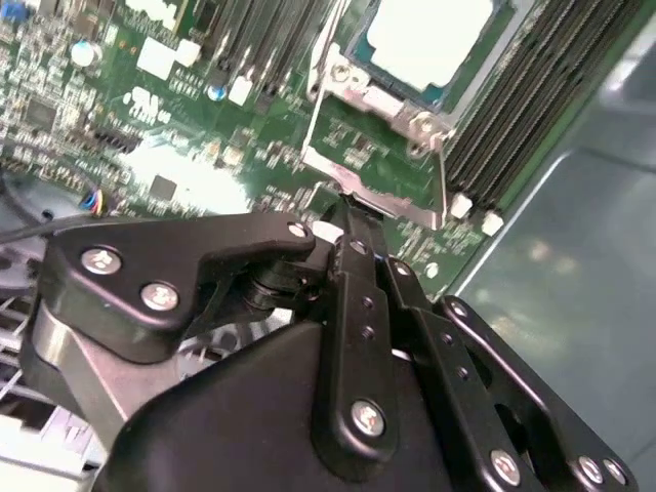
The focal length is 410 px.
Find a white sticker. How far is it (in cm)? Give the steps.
Position in the image: (156, 60)
Opposite edges: (141, 51), (172, 66)
Apparent span = √((172 - 141)² + (66 - 51)²) = 34 px
Physical span ≈ 1.4 cm
Depth = focal length · physical span / apparent span = 410 · 1.4 / 34 = 16.9 cm
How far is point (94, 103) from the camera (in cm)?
17.7
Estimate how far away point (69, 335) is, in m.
0.066
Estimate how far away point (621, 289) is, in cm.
14.7
